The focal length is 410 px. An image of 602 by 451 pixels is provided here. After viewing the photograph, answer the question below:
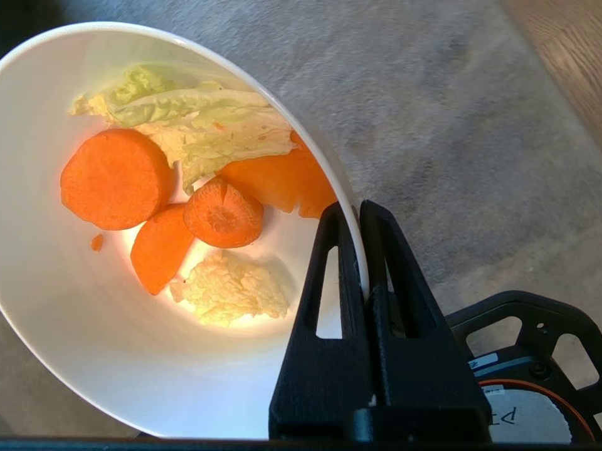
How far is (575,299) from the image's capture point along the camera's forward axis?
66.4 cm

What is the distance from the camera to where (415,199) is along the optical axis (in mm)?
694

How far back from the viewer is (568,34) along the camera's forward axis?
591 millimetres

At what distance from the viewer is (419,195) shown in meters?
0.692

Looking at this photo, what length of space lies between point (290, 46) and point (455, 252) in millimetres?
462

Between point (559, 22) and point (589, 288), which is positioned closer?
point (559, 22)

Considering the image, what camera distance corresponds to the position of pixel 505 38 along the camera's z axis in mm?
614

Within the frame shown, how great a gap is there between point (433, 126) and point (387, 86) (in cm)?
10.1

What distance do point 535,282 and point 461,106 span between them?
32.8 centimetres

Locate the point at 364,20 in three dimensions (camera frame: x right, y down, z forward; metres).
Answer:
(0.105, -0.338, 0.659)

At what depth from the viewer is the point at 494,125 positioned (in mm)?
641

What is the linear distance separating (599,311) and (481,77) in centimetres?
44.8

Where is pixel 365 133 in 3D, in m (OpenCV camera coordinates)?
(0.113, -0.159, 0.691)

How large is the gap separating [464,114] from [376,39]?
191 millimetres

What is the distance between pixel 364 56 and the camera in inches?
26.35

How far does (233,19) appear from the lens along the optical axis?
710 millimetres

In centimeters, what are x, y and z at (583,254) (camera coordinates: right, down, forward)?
(47.7, 4.9, 64.7)

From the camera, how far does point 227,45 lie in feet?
2.362
